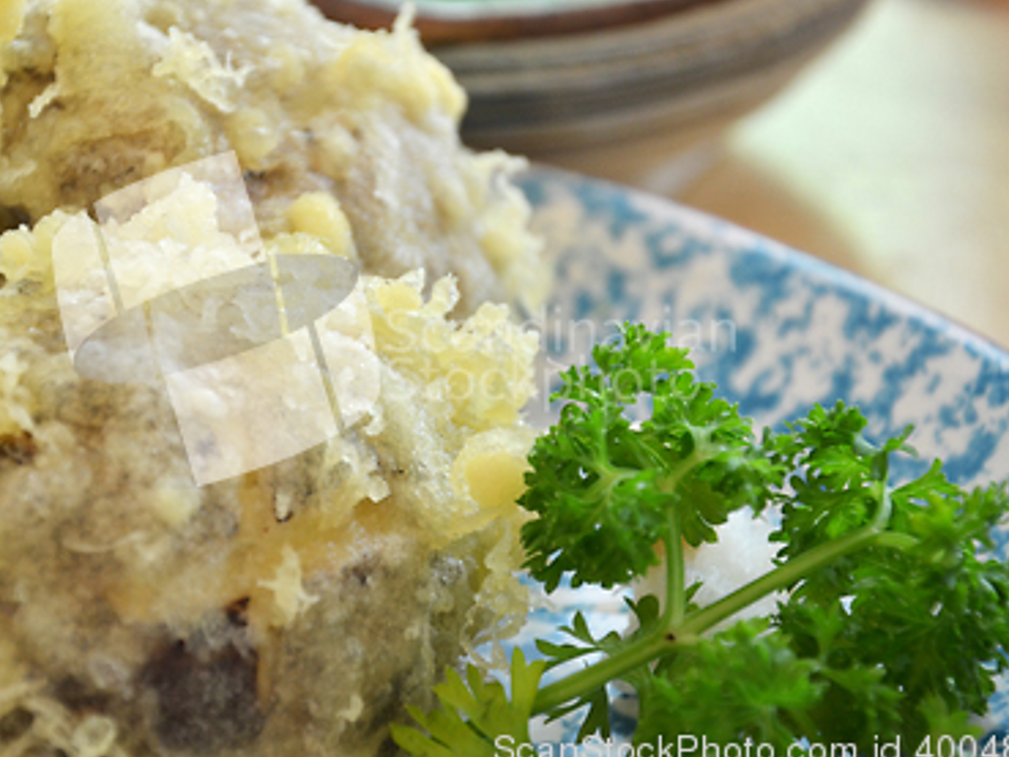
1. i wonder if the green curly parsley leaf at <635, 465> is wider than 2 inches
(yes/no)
no
